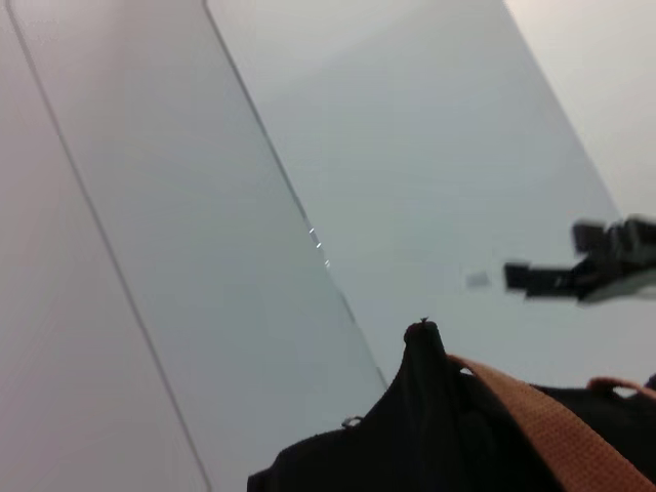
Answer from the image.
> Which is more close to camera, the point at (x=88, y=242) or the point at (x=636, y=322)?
the point at (x=88, y=242)
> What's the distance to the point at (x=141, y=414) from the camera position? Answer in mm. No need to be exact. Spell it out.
five hundred ninety-four millimetres
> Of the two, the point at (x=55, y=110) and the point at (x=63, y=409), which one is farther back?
the point at (x=55, y=110)
